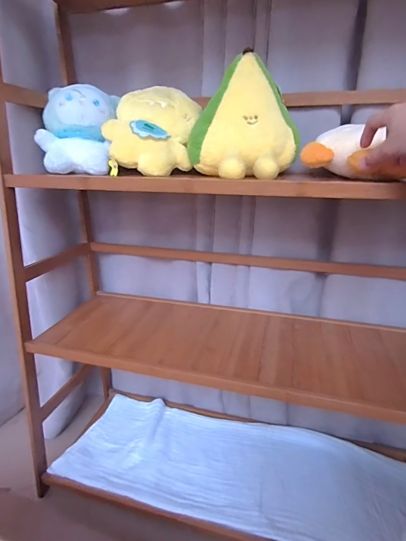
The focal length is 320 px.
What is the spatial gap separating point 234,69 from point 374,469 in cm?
92.9

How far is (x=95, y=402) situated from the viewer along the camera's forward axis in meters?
1.093

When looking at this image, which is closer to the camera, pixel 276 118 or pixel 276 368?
pixel 276 118

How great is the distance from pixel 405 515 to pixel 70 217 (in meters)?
1.044

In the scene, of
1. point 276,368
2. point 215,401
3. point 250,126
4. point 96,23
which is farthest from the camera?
point 215,401

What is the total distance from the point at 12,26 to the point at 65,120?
18.0cm

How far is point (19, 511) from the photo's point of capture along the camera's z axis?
0.627 metres

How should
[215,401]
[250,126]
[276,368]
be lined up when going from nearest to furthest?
[250,126], [276,368], [215,401]

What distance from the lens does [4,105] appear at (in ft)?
1.913

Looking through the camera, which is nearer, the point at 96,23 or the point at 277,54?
the point at 277,54

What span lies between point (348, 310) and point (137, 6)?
0.821 metres

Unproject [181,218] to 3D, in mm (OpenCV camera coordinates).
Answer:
(-52, -127, 787)

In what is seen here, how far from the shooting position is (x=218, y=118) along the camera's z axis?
1.790 feet

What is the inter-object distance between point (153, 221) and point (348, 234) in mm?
463

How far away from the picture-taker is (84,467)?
30.53 inches

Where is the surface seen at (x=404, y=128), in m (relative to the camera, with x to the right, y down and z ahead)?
(0.224, -0.158, 0.357)

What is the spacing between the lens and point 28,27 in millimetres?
635

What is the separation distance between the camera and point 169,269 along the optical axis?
850 mm

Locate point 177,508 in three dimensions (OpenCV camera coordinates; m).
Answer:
(-0.055, 0.516, 0.695)

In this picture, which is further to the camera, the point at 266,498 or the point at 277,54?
the point at 266,498

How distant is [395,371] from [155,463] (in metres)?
0.593

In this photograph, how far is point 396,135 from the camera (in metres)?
0.371

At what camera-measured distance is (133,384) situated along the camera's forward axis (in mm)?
1049
